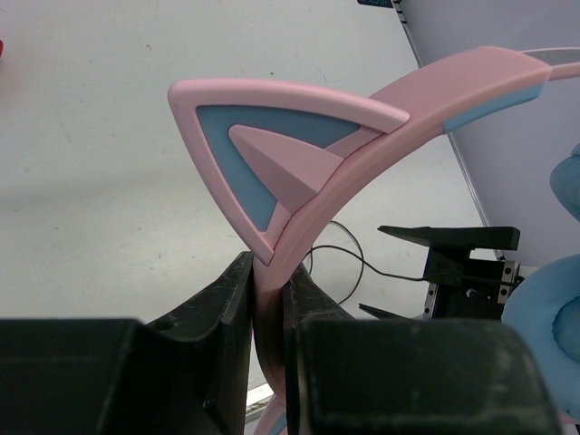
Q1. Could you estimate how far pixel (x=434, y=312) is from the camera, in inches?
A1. approx. 14.8 inches

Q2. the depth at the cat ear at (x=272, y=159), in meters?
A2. approx. 0.084 meters

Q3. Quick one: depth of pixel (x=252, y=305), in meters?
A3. approx. 0.124 meters

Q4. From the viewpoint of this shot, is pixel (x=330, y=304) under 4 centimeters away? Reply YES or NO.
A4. NO

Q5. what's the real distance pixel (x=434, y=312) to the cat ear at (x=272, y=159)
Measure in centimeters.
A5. approx. 35.3 centimeters

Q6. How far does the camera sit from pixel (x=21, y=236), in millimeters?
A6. approx. 416 millimeters

